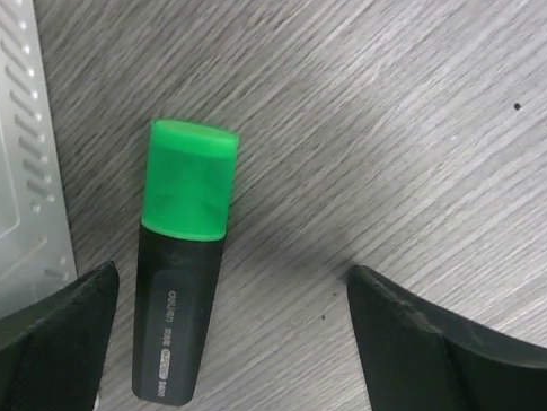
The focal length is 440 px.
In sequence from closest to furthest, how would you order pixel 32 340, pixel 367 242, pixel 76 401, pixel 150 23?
pixel 32 340 < pixel 76 401 < pixel 150 23 < pixel 367 242

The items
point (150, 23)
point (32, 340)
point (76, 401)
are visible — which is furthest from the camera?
point (150, 23)

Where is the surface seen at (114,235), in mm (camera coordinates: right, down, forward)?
(-55, 10, 151)

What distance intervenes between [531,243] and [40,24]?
16.8 centimetres

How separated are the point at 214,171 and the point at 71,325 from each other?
0.056 meters

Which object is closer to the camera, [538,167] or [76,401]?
[76,401]

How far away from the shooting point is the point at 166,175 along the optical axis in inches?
4.98

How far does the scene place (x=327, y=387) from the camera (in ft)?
0.560

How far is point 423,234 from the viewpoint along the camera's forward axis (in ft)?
0.487

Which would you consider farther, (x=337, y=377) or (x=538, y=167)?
(x=337, y=377)

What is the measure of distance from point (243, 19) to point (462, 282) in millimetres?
111

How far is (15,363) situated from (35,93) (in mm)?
83

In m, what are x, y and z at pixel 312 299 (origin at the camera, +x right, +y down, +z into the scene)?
(0.014, 0.033, 0.158)

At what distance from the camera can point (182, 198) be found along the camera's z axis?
12.8cm

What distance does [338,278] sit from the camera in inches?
6.08

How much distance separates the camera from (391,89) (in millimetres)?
133

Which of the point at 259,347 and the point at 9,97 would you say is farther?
the point at 259,347

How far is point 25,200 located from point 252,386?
10.8 centimetres

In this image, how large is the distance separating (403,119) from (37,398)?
119 mm

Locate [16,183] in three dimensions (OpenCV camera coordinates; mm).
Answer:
(-71, -6, 118)

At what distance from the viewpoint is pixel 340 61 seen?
0.131 metres

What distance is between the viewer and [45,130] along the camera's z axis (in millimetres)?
133

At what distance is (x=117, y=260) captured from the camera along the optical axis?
0.154m
